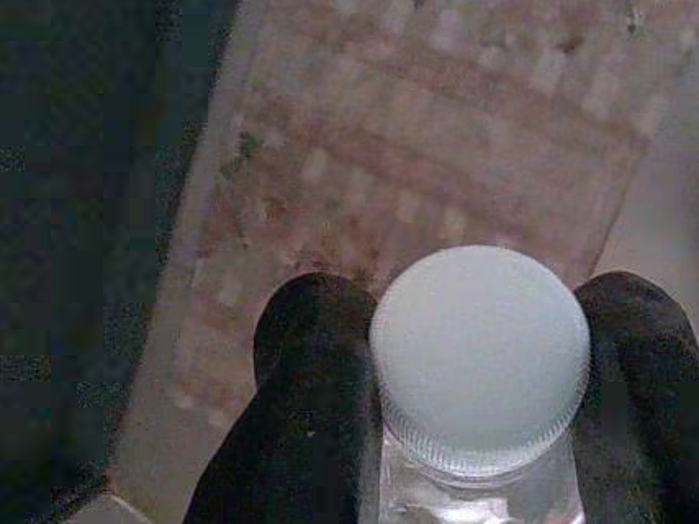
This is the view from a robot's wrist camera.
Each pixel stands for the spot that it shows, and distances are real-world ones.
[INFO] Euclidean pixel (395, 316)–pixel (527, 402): 0.8 in
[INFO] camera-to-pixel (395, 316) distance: 3.3 in
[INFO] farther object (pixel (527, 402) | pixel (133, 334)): pixel (133, 334)
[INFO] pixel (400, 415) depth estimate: 3.1 in
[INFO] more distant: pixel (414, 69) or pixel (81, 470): pixel (81, 470)
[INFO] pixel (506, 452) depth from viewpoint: 3.0 in
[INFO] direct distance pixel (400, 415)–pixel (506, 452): 0.5 in
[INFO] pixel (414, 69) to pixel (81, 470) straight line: 26.1 in
